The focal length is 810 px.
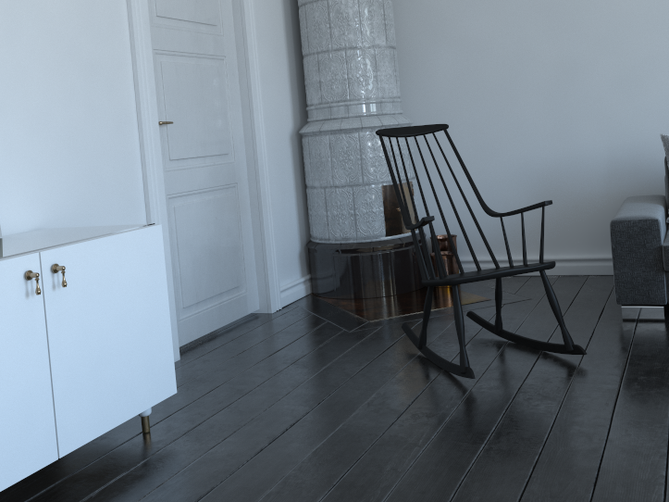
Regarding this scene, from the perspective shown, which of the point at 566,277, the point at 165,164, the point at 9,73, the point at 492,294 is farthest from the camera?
the point at 566,277

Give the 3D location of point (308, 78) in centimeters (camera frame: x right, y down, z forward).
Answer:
(-16, -108, 501)

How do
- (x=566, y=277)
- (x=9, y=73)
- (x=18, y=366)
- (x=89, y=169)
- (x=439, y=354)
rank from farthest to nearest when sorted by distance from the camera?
(x=566, y=277)
(x=439, y=354)
(x=89, y=169)
(x=9, y=73)
(x=18, y=366)

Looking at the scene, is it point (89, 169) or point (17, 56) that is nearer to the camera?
point (17, 56)

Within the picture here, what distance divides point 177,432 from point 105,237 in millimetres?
768

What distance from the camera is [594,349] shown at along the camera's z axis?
11.5 feet

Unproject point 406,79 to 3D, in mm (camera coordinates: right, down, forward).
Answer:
(481, -1137, 5328)

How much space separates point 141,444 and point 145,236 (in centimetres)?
71

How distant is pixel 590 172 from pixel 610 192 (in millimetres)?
161

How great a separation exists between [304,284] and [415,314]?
996 mm

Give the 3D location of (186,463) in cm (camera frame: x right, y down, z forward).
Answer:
(-47, 67, 269)

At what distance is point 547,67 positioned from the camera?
495 centimetres

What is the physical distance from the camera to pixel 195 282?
421 cm

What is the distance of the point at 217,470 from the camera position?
261 cm

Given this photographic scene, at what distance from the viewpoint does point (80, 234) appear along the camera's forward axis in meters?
6.59

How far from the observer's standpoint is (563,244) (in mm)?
5106

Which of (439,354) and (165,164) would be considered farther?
(165,164)

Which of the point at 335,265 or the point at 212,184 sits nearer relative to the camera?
the point at 212,184

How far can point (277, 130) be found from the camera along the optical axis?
16.2ft

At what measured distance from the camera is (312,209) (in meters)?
5.12

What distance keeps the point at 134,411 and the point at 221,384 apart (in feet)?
2.36

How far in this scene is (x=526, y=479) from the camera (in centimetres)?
236

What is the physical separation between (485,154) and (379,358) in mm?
2038
